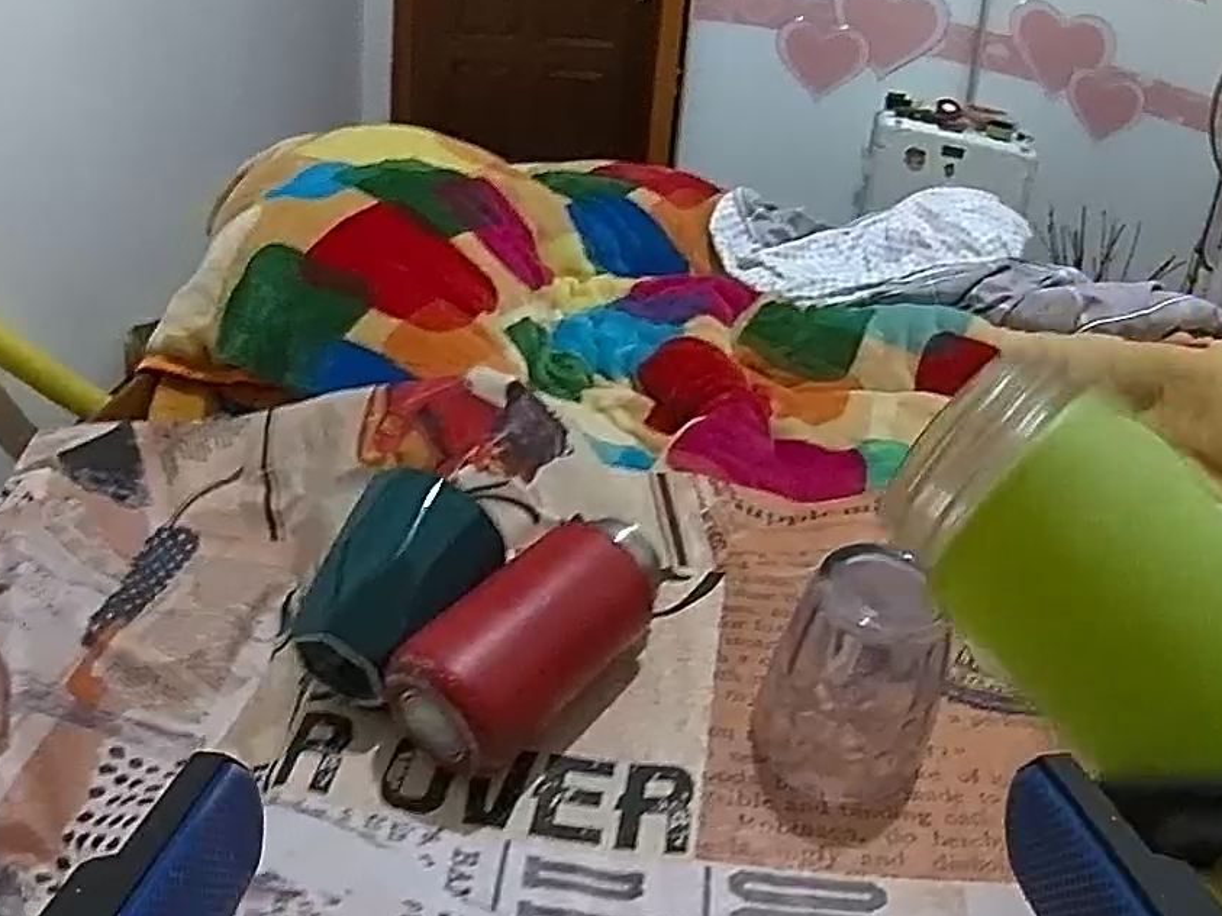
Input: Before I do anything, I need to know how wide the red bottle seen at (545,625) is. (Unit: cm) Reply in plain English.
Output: I'd estimate 5.6 cm.
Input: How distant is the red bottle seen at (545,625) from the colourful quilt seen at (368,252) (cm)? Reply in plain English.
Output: They're about 53.5 cm apart.
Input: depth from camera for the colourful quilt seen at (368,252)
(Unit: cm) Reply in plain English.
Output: About 75.1 cm.
